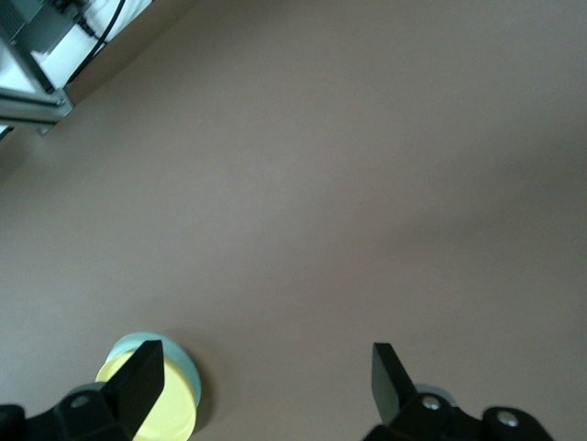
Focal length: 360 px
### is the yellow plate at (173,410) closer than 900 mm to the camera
Yes

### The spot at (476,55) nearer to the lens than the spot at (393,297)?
Yes

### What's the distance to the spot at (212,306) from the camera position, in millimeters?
566 mm

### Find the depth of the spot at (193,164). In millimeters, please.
532 mm

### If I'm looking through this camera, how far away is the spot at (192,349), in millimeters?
587 mm

